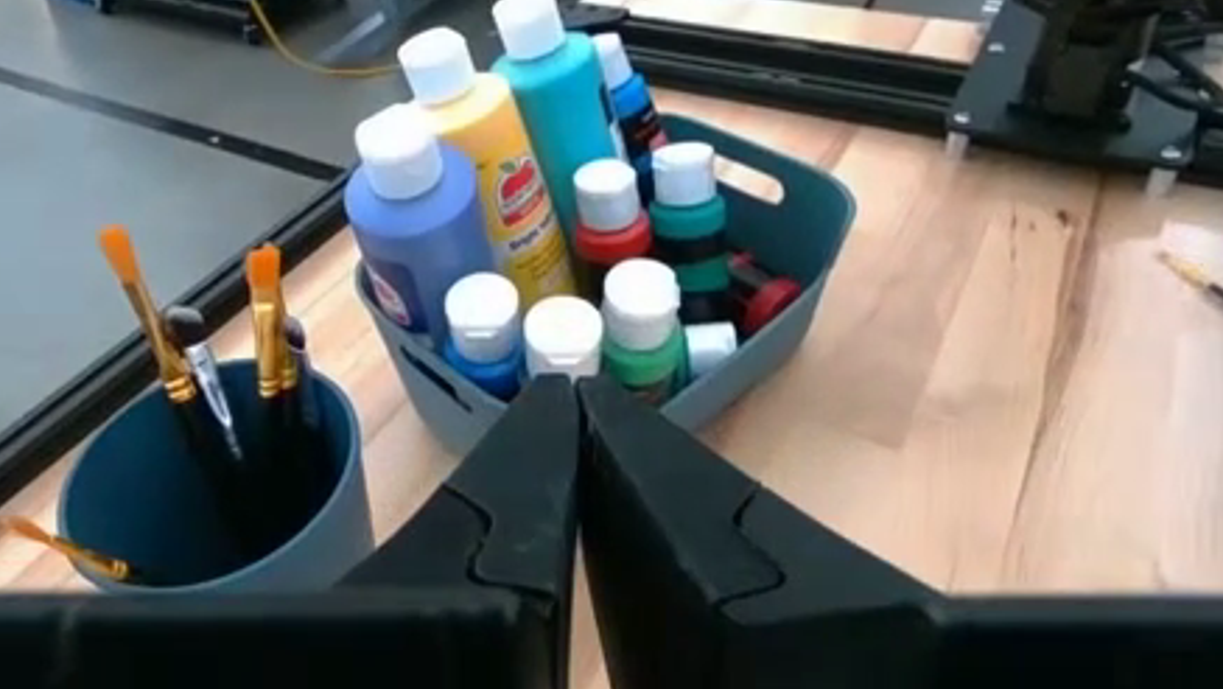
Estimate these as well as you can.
> Teleop here, how wide is the blue bottle at column 409, row 191 so I can set the jaws? Reply in plain English.
roughly 4.7 centimeters
> Checking: how far is the grey-blue bin at column 787, row 231 from my camera right now? Reply in plain English.
About 43.1 centimeters from the camera.
> So how long's the blue bottle at column 409, row 191? Reply in plain English.
Somewhere around 9.3 centimeters.
> Give the depth of the blue bottle at column 409, row 191 relative to the camera. Reply in plain English.
Approximately 32.6 centimeters.
